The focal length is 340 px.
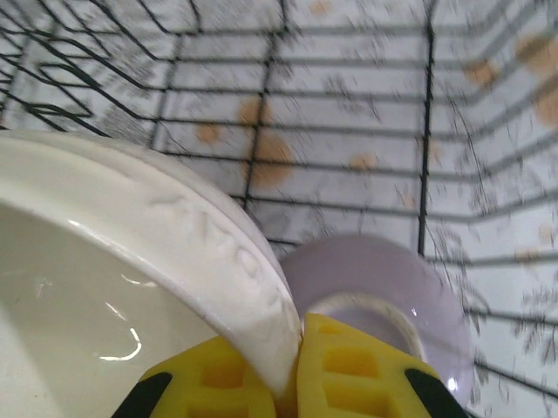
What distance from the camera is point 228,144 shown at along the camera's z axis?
0.261 meters

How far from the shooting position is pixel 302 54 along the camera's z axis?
0.267 m

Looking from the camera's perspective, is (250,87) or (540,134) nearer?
(540,134)

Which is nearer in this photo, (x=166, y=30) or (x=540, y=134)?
(x=540, y=134)

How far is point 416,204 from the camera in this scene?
0.734ft

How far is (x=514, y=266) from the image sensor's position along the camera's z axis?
204mm

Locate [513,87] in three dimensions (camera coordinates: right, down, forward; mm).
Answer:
(158, -83, 229)

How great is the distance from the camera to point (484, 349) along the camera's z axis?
7.75 inches

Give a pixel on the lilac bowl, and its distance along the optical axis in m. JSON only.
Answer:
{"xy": [384, 279], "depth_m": 0.139}

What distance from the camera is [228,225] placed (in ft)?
0.222

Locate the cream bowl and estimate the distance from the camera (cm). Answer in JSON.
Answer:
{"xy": [131, 287], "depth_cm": 12.5}

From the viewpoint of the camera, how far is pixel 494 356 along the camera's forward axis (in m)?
0.195

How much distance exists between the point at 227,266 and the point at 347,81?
0.746 feet

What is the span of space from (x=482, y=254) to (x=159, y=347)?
0.626 feet

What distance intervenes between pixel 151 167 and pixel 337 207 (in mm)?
180

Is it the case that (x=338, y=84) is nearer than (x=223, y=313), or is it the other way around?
(x=223, y=313)

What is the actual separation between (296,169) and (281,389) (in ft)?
0.629

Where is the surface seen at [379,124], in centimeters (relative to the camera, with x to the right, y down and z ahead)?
(7.0, -6.1, 24.1)

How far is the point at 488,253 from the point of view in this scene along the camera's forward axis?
208 mm
